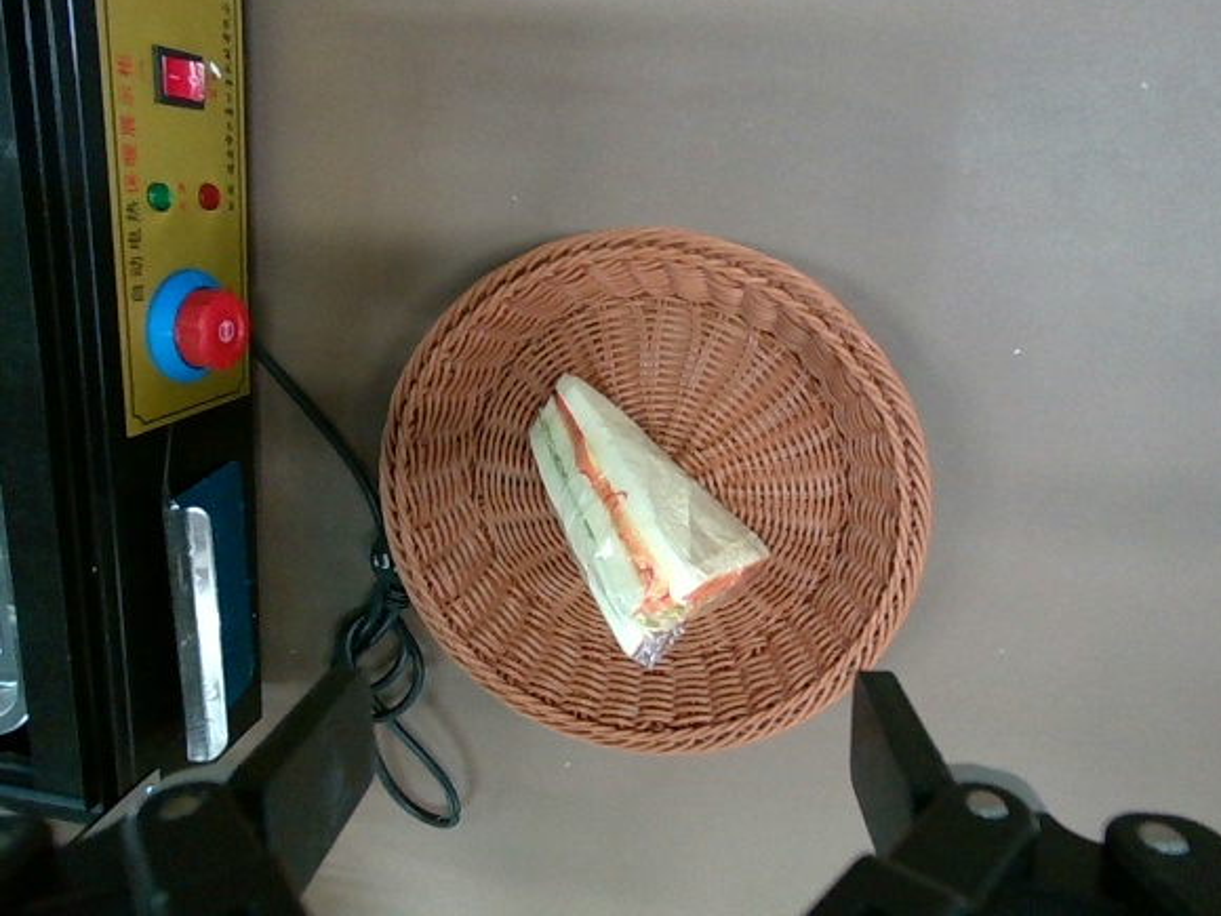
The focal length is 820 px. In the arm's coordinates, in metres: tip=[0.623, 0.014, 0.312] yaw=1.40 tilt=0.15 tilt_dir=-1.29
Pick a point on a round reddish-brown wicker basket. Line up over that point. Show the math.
Round reddish-brown wicker basket: at (742, 367)
Going straight down, the gripper lands at: (725, 394)
Error right in the picture: about 0.009 m
Error up in the picture: about 0.015 m
Picture right, in the arm's axes = (cos(yaw), sin(yaw)) = (cos(1.40), sin(1.40)) = (0.170, 0.985)
Picture up, in the arm's axes = (-sin(yaw), cos(yaw)) = (-0.985, 0.170)
Move = error right * picture right + error up * picture up = 0.009 * (0.170, 0.985) + 0.015 * (-0.985, 0.170) = (-0.013, 0.011) m
Goal = tip + move = (0.623, 0.014) + (-0.013, 0.011) = (0.610, 0.025) m
Length of the move = sqrt((-0.013)^2 + 0.011^2) = 0.017 m
Lined up to begin with (within 0.02 m)? 0.017 < 0.02, so yes
